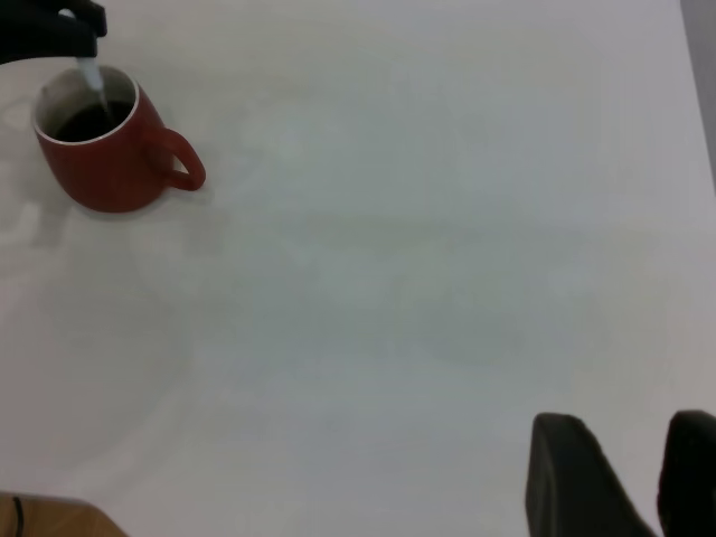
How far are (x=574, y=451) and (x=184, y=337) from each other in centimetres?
43.5

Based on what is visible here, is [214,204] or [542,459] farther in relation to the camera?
[214,204]

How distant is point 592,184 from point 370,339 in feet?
0.78

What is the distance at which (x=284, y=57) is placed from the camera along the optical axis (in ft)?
2.15

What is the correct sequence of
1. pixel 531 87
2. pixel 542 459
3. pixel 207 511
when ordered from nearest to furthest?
pixel 542 459 → pixel 207 511 → pixel 531 87

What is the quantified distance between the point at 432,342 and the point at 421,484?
0.10 meters

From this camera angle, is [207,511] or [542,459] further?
[207,511]

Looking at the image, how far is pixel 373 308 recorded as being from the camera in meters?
0.52

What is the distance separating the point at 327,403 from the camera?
484mm

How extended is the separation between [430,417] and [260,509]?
130 mm

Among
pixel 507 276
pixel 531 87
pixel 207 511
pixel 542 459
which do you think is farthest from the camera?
pixel 531 87

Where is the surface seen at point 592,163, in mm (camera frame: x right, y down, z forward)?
(207, -95, 589)

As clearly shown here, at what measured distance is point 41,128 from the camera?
51.3 centimetres

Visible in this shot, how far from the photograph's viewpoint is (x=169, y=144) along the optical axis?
1.700 ft

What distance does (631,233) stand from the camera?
0.55m

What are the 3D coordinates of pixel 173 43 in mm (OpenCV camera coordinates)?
(-172, -224, 664)

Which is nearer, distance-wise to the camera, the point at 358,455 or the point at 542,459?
the point at 542,459

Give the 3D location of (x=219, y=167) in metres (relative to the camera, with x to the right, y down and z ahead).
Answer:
(-0.114, -0.093, 0.590)

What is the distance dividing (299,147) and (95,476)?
311 millimetres

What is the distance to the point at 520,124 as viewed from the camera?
24.06 inches

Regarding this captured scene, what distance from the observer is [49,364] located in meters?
0.50

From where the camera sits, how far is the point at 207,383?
49.3 cm

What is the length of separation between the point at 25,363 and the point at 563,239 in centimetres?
42.2
